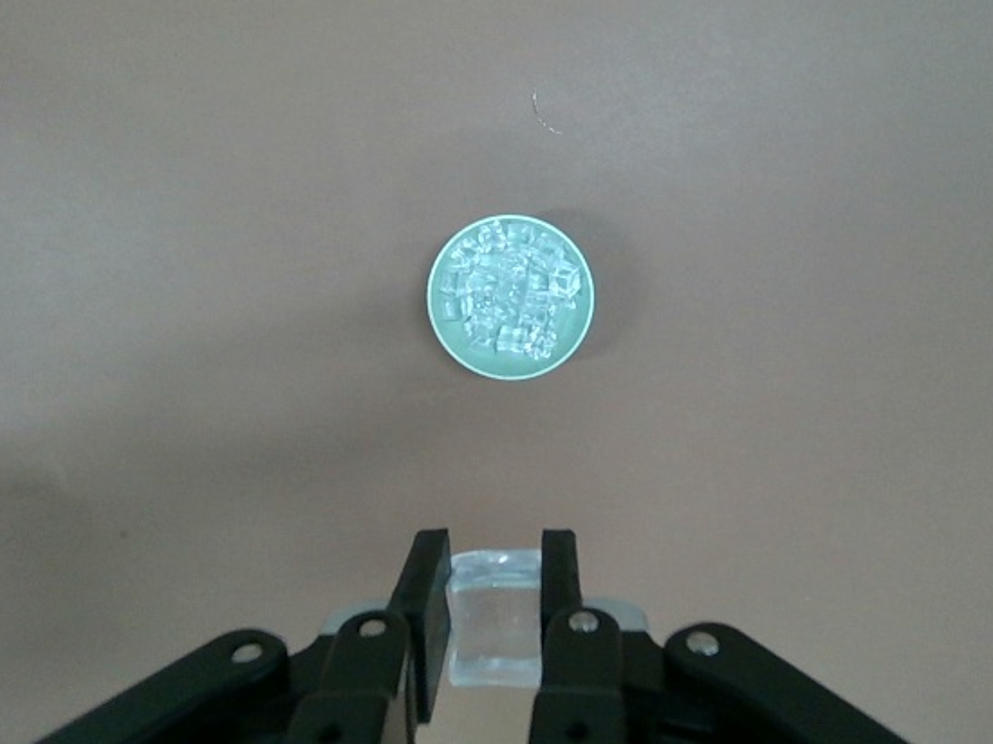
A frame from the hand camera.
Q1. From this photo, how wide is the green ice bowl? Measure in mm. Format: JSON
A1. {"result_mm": 137}

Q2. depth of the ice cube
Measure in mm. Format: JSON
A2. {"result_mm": 159}

